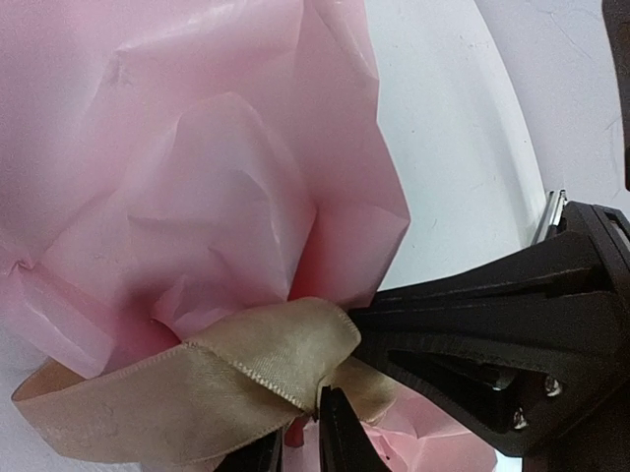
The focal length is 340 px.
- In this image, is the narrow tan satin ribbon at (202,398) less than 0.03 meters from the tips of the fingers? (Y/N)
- N
